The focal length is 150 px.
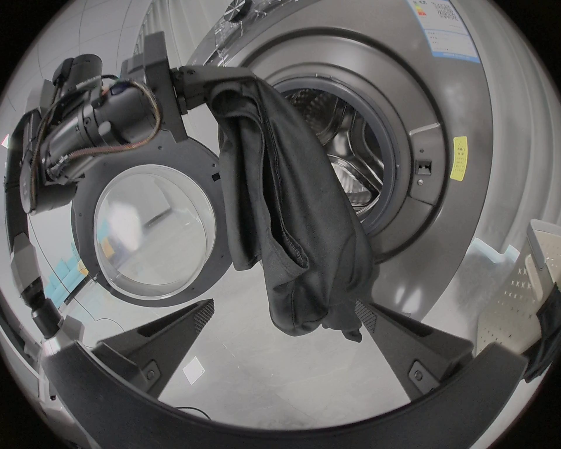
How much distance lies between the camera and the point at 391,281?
0.889 ft

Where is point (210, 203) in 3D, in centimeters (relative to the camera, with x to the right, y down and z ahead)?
(-17.6, -5.3, 35.4)

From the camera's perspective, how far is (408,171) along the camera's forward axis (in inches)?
6.45

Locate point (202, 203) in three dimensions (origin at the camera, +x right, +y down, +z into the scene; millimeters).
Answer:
(-189, -51, 337)

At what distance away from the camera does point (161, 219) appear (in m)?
0.296

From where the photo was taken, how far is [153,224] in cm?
28.9

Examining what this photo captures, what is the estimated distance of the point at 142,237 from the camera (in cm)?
28.0

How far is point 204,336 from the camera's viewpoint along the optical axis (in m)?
0.509

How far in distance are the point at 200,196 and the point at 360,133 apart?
0.490m

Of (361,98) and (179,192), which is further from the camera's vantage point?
(179,192)

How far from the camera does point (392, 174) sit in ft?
0.583

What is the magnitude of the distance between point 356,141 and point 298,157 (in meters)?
0.404

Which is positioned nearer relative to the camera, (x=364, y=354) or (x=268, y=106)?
(x=268, y=106)

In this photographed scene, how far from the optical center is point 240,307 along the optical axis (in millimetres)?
607

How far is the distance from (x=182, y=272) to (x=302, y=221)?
0.380m

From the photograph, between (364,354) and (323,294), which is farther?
(364,354)

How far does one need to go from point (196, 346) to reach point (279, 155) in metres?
0.752
